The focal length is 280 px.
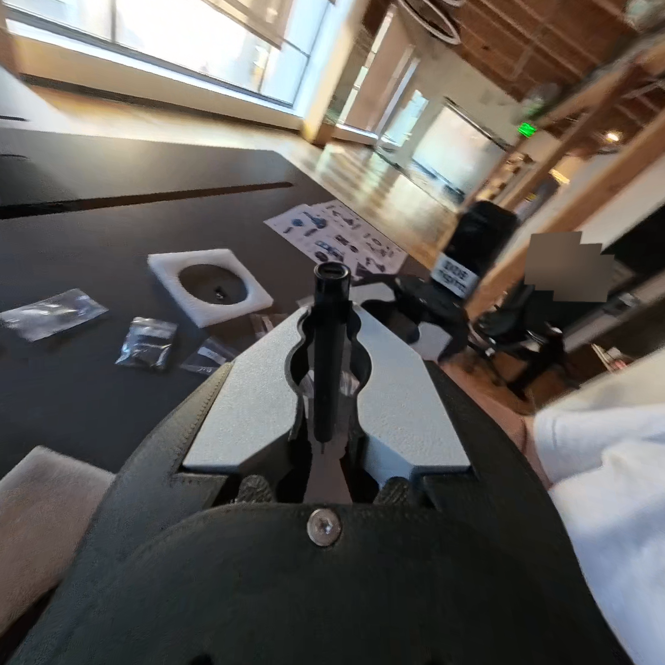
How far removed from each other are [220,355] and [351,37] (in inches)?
262.94

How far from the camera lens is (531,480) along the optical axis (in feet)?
0.200

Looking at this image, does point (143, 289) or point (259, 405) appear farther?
point (143, 289)

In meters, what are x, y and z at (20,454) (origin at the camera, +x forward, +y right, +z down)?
(0.193, -0.216, 0.085)

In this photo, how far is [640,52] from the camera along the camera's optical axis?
2947 millimetres

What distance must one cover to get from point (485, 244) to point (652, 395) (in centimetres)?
309.4

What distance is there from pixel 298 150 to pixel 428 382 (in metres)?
5.939

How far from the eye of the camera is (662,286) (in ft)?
12.838

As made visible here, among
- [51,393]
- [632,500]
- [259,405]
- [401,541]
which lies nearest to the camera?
[401,541]

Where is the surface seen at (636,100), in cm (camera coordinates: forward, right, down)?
(422.4, 460.2, -350.6)

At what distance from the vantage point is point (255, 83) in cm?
453.3

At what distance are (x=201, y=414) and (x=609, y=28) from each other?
652.3 centimetres

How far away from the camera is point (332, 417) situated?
0.191 meters

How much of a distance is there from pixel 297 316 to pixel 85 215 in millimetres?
404

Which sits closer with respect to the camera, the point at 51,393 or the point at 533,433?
the point at 51,393

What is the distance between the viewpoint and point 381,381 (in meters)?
0.086

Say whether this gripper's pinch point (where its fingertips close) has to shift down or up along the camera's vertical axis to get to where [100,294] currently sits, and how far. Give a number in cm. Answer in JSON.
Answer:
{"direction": "up", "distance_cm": 2.6}

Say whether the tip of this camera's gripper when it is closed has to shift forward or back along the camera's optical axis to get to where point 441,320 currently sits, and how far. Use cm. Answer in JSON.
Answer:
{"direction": "forward", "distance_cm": 8.2}

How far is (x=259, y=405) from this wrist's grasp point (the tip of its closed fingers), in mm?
84

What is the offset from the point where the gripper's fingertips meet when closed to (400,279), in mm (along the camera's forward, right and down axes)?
(107, 64, -35)

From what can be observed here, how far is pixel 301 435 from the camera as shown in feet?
0.258

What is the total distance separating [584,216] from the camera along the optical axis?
82.46 inches

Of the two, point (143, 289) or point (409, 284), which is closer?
point (409, 284)

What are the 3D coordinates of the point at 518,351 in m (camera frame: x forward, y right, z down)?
(2.709, 1.807, 0.187)

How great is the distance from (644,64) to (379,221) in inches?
124.54

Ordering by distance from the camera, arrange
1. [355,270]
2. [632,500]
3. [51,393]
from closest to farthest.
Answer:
[51,393], [632,500], [355,270]

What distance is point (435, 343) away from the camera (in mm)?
208
